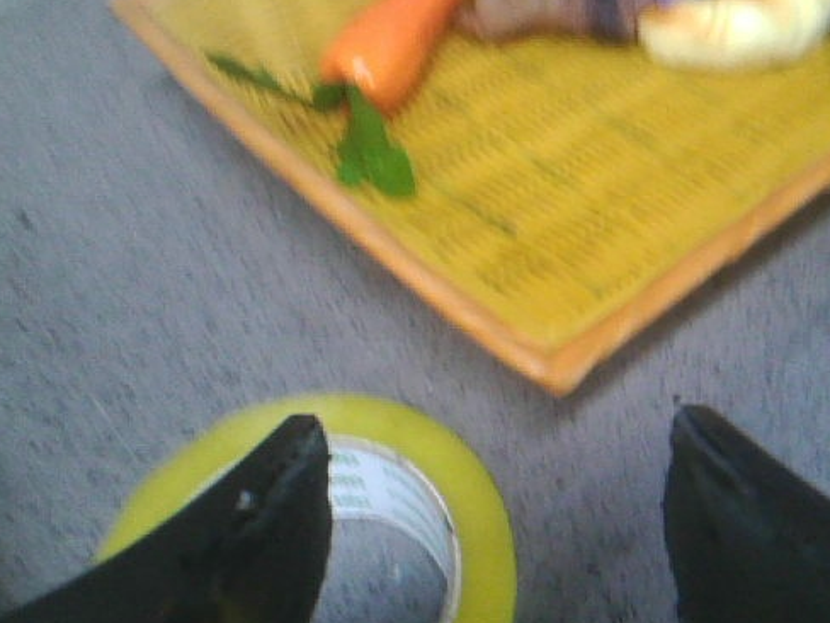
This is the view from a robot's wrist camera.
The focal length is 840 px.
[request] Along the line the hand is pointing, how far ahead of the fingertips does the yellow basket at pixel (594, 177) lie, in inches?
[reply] 10.5 in ahead.
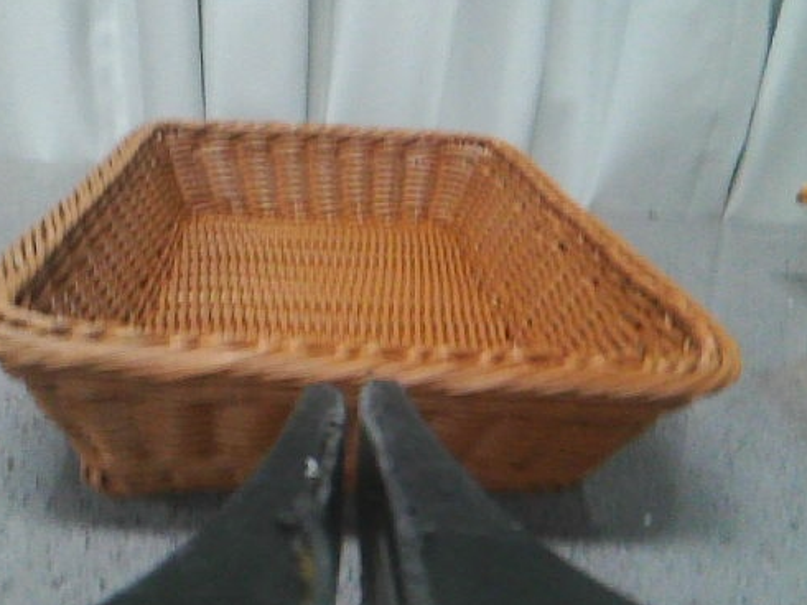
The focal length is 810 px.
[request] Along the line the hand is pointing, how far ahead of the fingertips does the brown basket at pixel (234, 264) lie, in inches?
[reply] 12.5 in ahead.
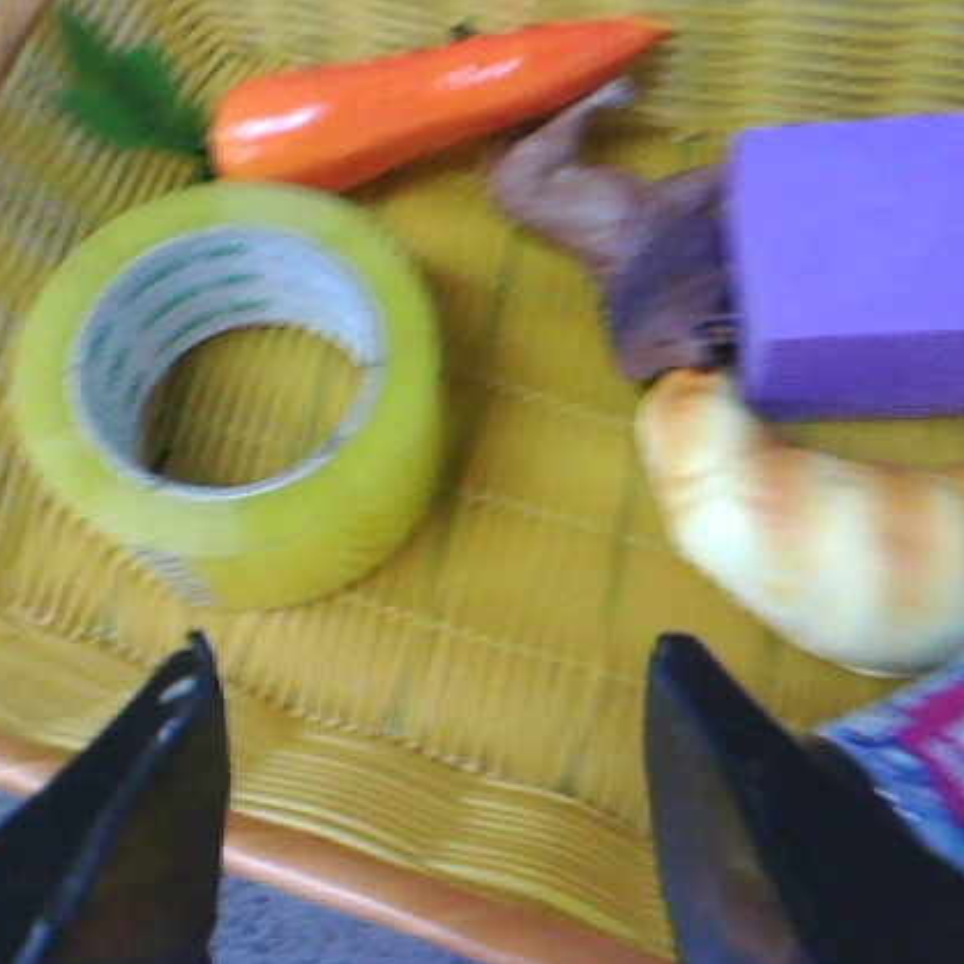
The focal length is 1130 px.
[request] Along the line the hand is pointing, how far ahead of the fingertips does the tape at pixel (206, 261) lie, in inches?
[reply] 8.6 in ahead.
